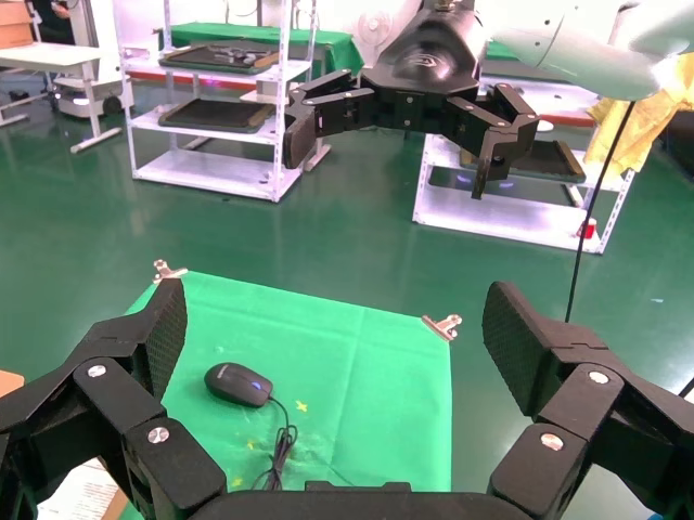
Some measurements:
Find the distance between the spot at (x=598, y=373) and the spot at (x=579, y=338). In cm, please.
1.9cm
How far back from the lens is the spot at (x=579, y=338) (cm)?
12.7cm
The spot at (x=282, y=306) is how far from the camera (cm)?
89.8cm
